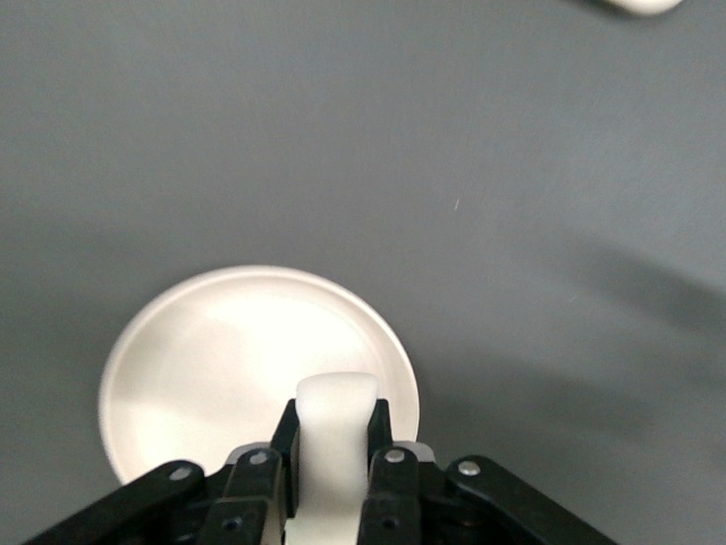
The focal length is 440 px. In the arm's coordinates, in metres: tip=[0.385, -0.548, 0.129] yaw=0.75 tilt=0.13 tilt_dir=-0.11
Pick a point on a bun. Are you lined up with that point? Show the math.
Bun: pixel (334, 437)
Going straight down, the gripper lands at: (338, 443)
Offset right in the picture ≈ -0.001 m
Offset up in the picture ≈ 0.018 m
Picture right, in the arm's axes = (cos(yaw), sin(yaw)) = (cos(0.75), sin(0.75)) = (0.732, 0.682)
Picture up, in the arm's axes = (-sin(yaw), cos(yaw)) = (-0.682, 0.732)
Move = offset right × picture right + offset up × picture up = -0.001 × (0.732, 0.682) + 0.018 × (-0.682, 0.732) = (-0.013, 0.012) m
Goal = tip + move = (0.385, -0.548) + (-0.013, 0.012) = (0.372, -0.536) m
Length of the move = √((-0.013)² + 0.012²) = 0.018 m
Lined up (within 0.02 m)? 0.018 < 0.02, so yes
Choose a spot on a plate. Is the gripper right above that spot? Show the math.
Plate: pixel (216, 352)
Going straight down, the gripper lands at: (338, 443)
Offset right in the picture ≈ -0.078 m
Offset up in the picture ≈ -0.008 m, ignoring height (the point only appears above the landing spot because of the viewpoint)
Picture right, in the arm's axes = (cos(yaw), sin(yaw)) = (cos(0.75), sin(0.75)) = (0.732, 0.682)
Picture up, in the arm's axes = (-sin(yaw), cos(yaw)) = (-0.682, 0.732)
Move = offset right × picture right + offset up × picture up = -0.078 × (0.732, 0.682) + (-0.008) × (-0.682, 0.732) = (-0.052, -0.059) m
Goal = tip + move = (0.385, -0.548) + (-0.052, -0.059) = (0.333, -0.607) m
Length of the move = √((-0.052)² + (-0.059)²) = 0.079 m
Lined up (within 0.02 m)? 0.079 ≥ 0.02, so no
